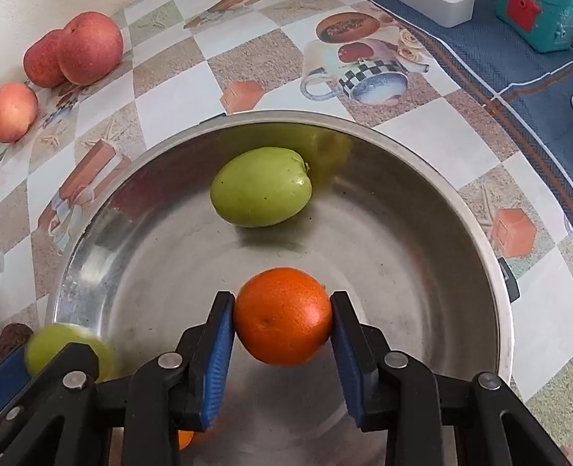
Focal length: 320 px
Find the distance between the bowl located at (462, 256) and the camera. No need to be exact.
13 cm
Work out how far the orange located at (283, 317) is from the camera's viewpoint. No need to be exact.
10 cm
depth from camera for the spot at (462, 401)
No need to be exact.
7 cm
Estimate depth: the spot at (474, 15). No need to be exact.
22 cm
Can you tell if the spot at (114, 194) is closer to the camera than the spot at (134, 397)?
no
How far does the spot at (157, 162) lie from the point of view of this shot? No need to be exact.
17 cm
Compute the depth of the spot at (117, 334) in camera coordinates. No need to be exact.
16 cm
